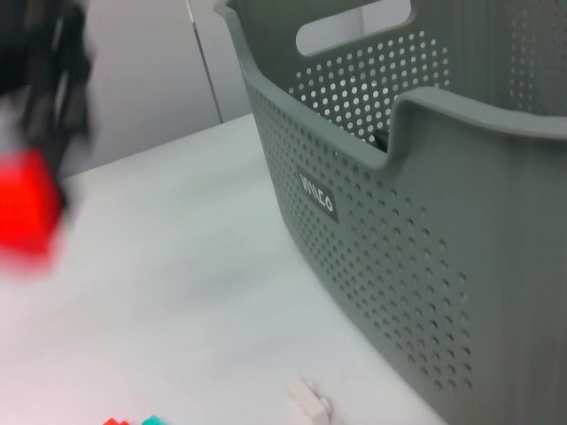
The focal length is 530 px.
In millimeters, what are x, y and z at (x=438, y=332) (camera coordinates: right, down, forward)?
(68, 53, 243)

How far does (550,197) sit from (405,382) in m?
0.20

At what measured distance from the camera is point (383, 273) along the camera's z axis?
27.1 centimetres

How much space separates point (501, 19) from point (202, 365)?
1.231 ft

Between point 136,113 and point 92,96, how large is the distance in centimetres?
6.3

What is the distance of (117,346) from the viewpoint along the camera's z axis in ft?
1.31

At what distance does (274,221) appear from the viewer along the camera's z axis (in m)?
0.50

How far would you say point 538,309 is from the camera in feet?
0.60

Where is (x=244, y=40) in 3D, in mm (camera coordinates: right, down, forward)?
(-29, -115, 355)

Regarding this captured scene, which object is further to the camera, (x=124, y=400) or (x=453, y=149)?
(x=124, y=400)

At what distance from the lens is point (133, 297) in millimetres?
446

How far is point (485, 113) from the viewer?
0.493 ft

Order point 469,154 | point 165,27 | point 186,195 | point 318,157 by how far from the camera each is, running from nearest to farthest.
point 469,154 → point 318,157 → point 186,195 → point 165,27

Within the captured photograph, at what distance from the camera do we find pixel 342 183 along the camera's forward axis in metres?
0.27

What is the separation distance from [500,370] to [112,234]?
420mm

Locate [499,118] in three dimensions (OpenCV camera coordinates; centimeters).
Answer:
(5.7, -2.6, 14.6)

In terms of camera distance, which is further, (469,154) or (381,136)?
(381,136)

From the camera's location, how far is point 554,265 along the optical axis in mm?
169

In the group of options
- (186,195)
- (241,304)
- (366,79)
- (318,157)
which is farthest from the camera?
(186,195)

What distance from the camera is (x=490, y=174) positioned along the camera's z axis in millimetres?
166

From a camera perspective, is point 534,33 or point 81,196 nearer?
point 534,33

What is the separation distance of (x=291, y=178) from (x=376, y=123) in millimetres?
175

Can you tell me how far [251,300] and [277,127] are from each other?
139mm
